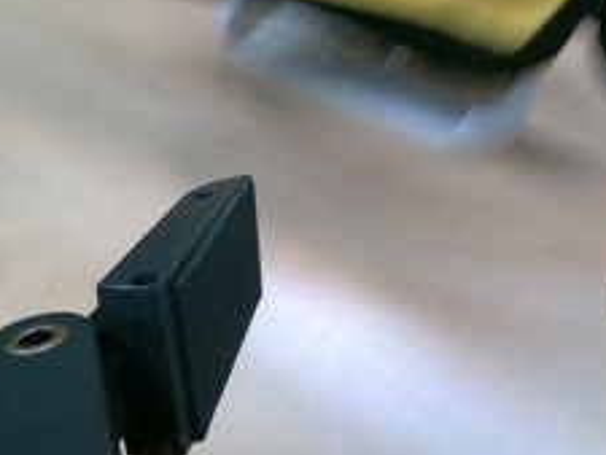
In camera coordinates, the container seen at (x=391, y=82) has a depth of 27.6 cm.
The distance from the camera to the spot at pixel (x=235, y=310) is 9.5 cm.
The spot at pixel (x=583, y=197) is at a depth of 24.0 cm.
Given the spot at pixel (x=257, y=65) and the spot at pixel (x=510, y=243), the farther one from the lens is the spot at pixel (x=257, y=65).
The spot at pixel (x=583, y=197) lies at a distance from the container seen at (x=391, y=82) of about 10.4 cm.
